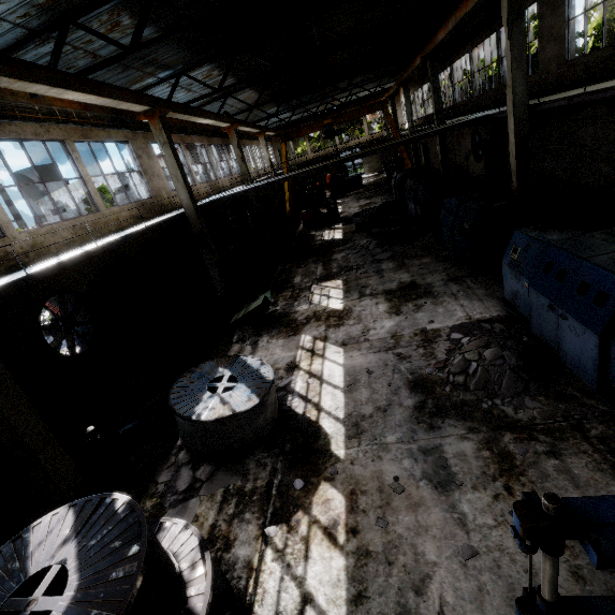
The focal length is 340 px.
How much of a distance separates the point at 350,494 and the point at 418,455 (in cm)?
121

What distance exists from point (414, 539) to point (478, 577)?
728mm

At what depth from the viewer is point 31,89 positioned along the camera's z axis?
25.1 ft

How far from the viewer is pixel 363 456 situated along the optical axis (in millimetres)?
5663

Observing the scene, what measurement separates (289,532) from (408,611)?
172cm

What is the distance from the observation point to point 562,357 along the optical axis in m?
6.37

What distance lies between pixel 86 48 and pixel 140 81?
432 cm

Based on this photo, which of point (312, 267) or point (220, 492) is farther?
point (312, 267)

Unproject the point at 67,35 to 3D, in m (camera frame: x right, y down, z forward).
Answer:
(-6.38, -7.20, 8.73)

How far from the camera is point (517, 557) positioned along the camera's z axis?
12.9 ft

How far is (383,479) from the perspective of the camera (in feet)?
17.1

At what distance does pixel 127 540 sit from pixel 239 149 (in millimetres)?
22713

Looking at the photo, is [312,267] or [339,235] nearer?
[312,267]

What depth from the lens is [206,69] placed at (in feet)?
51.6

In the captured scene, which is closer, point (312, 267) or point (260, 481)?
point (260, 481)

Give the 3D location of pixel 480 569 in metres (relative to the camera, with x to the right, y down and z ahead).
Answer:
(1.90, 2.88, 3.92)

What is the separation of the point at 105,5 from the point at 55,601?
12.3m

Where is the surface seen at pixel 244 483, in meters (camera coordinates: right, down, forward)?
(-1.07, 2.95, 5.77)

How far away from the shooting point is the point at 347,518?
15.8ft

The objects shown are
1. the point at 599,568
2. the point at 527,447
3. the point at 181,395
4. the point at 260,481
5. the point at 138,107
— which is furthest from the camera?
the point at 138,107

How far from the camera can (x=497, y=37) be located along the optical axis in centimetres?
1752

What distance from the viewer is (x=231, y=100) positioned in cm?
2317

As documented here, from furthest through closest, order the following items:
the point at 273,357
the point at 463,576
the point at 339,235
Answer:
the point at 339,235
the point at 273,357
the point at 463,576
